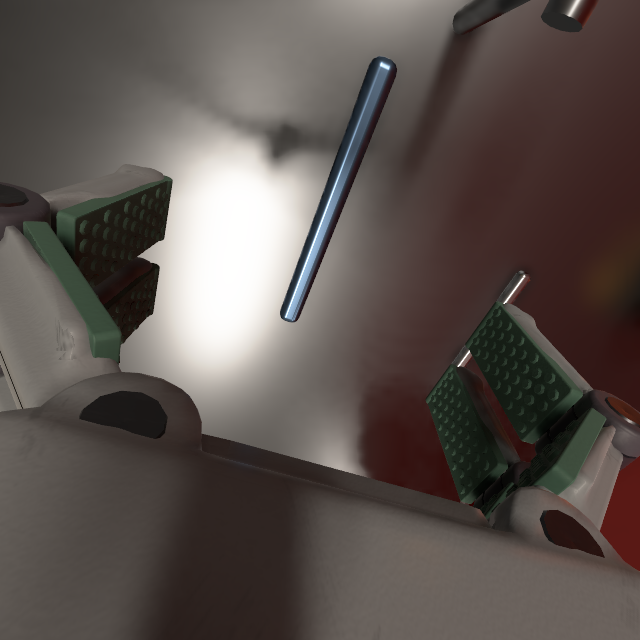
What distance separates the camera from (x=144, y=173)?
0.098 m

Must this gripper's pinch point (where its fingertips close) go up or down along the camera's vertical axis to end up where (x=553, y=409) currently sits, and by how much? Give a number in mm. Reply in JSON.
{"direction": "down", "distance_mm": 28}

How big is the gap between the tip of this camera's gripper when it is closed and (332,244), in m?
0.142

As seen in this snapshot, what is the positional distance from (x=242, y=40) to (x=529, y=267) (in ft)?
0.792

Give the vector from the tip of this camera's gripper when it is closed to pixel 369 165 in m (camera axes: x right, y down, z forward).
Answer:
(0.032, -0.096, 0.104)

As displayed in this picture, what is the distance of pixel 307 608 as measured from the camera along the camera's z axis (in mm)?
28

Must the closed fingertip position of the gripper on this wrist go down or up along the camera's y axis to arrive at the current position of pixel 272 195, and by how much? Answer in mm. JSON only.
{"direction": "up", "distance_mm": 80}

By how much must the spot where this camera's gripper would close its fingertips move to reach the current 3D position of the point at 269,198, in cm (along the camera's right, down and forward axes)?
(-3.5, -7.8, 11.6)

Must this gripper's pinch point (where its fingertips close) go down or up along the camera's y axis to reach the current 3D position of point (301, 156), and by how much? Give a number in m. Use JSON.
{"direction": "up", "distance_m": 0.101}

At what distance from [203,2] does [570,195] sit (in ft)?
0.825

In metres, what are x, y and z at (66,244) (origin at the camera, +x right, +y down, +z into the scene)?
(-0.051, -0.015, 0.072)

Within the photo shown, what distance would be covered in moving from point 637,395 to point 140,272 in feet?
1.375

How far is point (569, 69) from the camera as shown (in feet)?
0.672

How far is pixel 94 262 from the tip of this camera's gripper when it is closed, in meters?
0.071

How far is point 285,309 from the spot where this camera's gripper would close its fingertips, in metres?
0.146

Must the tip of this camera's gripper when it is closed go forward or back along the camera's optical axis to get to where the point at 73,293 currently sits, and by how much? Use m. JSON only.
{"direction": "back", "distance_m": 0.077}

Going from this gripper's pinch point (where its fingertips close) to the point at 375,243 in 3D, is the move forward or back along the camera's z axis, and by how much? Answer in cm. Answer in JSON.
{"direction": "forward", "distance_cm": 13.1}

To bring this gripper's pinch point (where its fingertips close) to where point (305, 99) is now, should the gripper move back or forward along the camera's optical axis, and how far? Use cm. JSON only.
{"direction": "forward", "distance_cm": 8.6}

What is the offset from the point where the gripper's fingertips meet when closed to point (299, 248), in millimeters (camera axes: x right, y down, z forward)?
(-15, -48, 134)

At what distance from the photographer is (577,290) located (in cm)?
27.6
